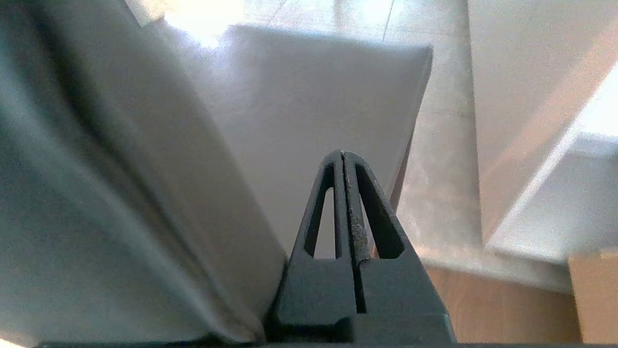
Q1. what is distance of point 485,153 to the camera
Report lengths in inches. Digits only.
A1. 33.4

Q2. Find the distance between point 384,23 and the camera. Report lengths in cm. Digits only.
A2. 162.9

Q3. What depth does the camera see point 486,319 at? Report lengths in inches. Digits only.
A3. 28.1

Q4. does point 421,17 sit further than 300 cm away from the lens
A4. no

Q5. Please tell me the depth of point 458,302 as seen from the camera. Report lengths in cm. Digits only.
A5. 74.1

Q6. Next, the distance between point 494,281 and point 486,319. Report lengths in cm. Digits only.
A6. 9.7

